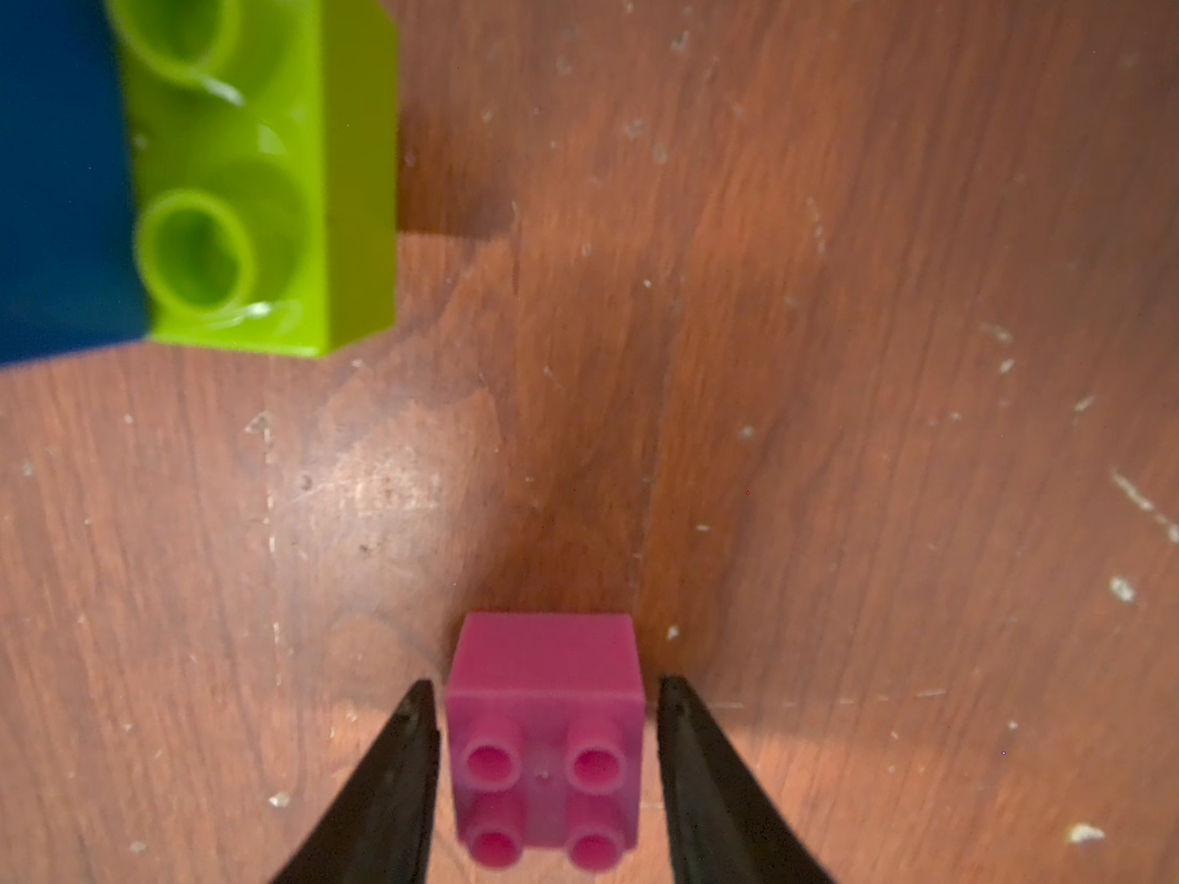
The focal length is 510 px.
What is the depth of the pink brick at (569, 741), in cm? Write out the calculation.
True span ≈ 3.1 cm
Edges: (448, 740), (642, 743)
Span in the image = sqrt((642 - 448)^2 + (743 - 740)^2) = 194 px
Distance = focal length * true span / span in the image = 510 * 3.1 / 194 = 8.1 cm
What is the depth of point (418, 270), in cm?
8.3
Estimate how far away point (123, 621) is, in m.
0.102
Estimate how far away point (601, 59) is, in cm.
7.5
